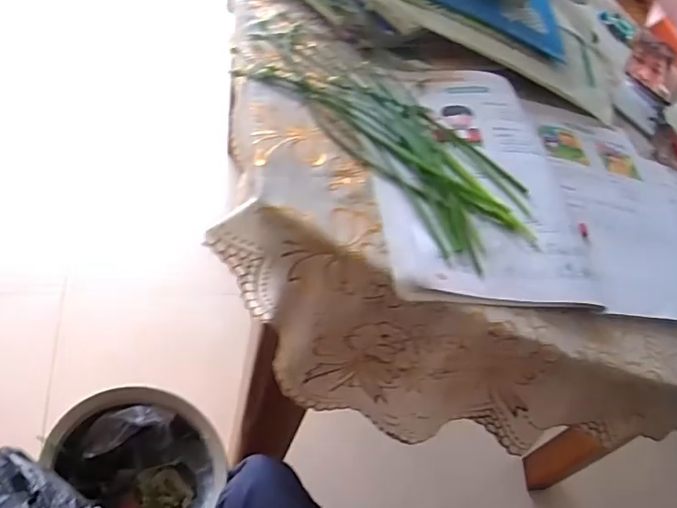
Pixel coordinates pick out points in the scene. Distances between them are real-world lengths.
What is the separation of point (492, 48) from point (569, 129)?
0.374 ft

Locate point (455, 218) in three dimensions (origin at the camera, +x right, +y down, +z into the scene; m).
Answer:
(0.090, -0.029, 0.430)

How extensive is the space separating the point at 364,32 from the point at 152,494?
2.502 ft

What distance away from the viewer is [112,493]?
2.850 ft

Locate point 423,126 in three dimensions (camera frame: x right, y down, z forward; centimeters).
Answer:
(8.0, -11.3, 49.3)

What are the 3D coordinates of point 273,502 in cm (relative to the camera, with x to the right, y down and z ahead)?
(-5.8, 24.9, 53.3)

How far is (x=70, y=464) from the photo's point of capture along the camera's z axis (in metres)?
0.72

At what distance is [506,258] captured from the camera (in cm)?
41.9

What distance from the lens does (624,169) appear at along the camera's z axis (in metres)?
0.56

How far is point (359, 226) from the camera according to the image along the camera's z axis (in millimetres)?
415

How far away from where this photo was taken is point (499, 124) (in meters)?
0.51

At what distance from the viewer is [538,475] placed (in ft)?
3.42

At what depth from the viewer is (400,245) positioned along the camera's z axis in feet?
1.32

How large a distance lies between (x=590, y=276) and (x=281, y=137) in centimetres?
27.2

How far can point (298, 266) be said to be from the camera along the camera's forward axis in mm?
431
